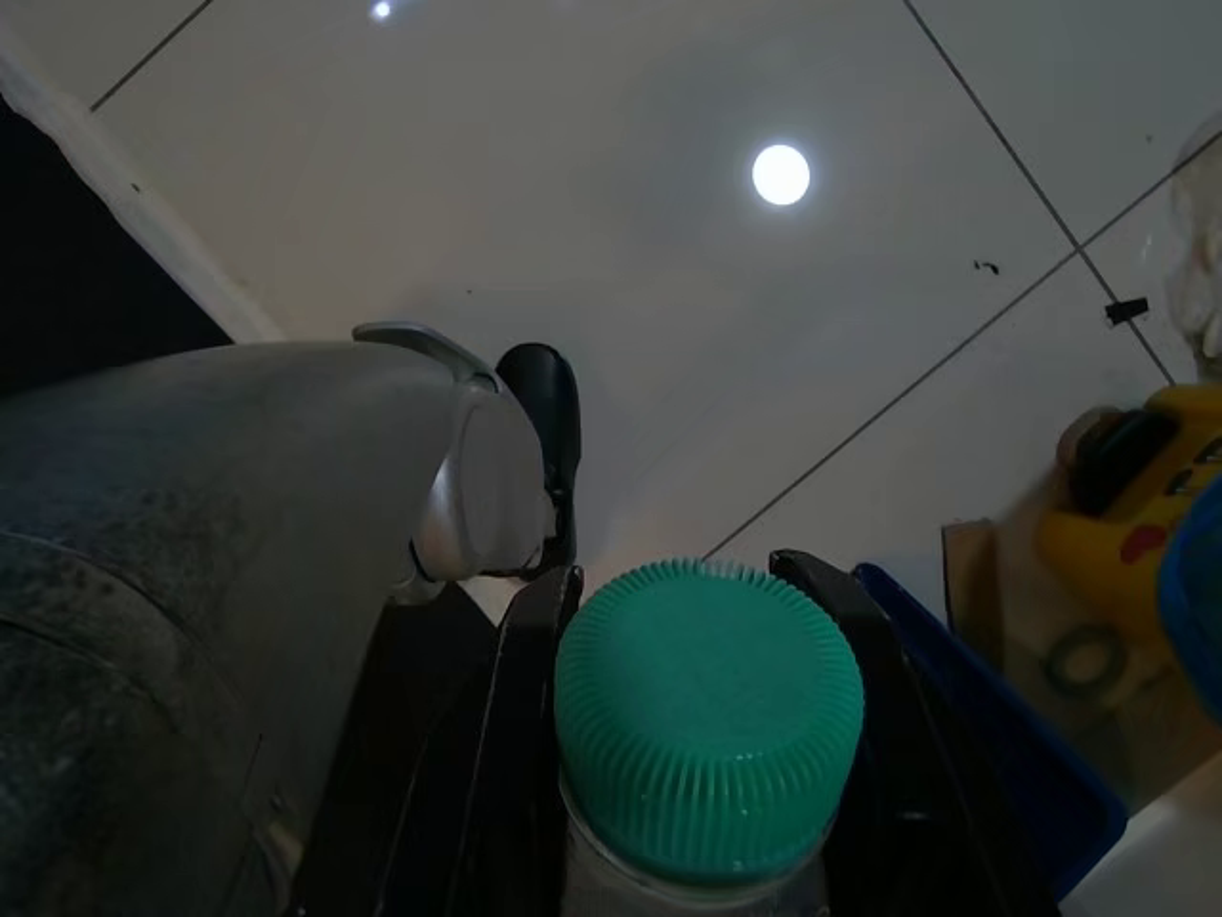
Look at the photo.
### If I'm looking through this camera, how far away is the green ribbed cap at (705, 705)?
about 0.066 m

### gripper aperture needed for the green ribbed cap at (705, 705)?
about 0.027 m

